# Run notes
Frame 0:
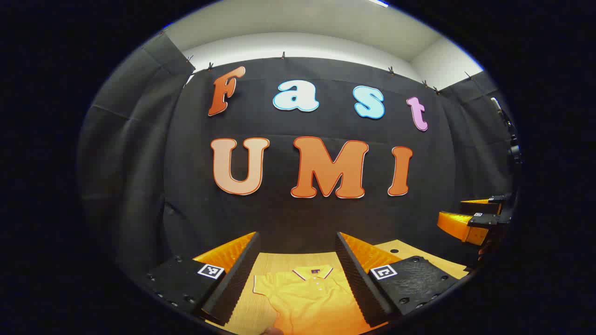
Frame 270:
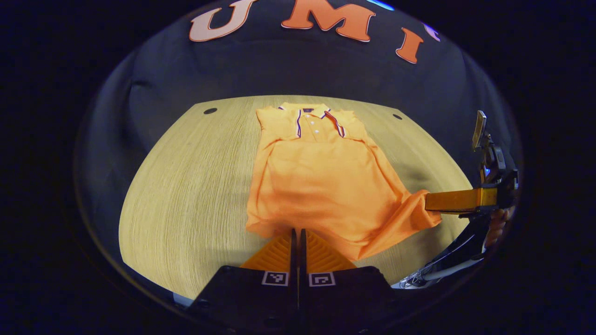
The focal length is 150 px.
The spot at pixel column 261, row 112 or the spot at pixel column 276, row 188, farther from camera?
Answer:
spot at pixel column 261, row 112
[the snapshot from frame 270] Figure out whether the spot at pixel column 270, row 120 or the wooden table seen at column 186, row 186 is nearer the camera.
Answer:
wooden table seen at column 186, row 186
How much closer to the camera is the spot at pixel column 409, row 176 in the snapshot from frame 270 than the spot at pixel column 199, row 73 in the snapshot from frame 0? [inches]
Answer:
13.9
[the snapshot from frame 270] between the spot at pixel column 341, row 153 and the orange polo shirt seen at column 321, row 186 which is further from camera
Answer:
spot at pixel column 341, row 153
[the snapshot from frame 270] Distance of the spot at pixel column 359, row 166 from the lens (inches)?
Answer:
11.4
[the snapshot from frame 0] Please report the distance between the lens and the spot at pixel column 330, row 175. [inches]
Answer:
27.0
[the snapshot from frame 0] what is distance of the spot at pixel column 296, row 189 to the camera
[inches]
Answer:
27.3
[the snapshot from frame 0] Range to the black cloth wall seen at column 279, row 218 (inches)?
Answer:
28.1
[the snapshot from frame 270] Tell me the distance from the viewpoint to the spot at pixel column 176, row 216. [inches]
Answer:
7.3
